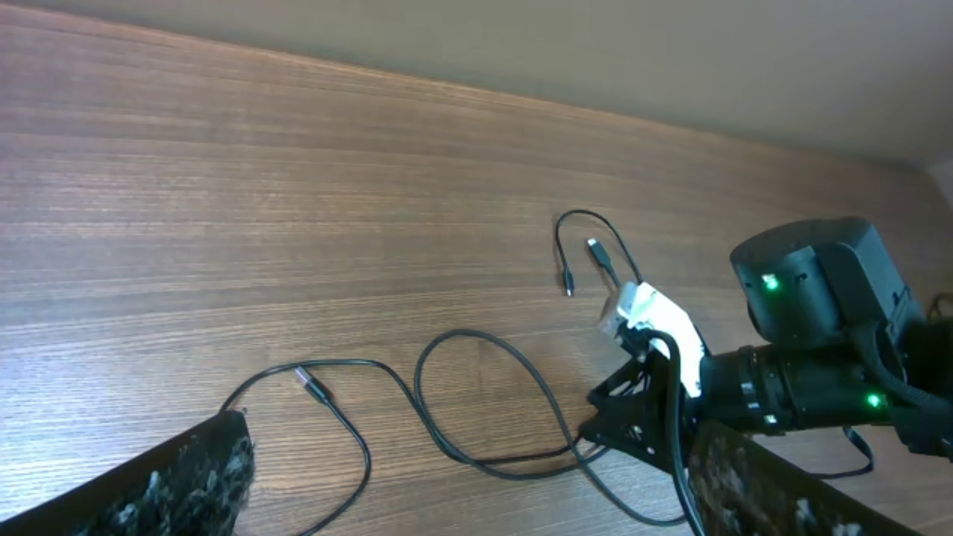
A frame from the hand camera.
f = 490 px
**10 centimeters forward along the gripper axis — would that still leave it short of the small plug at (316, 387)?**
yes

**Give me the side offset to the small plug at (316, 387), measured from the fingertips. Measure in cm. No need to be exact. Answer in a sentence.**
Lining my fingers up with the small plug at (316, 387) takes a sideways move of 12 centimeters left.

